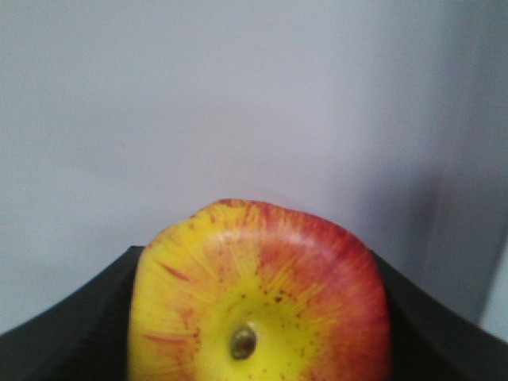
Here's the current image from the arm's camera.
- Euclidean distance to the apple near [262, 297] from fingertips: 2.9 cm.
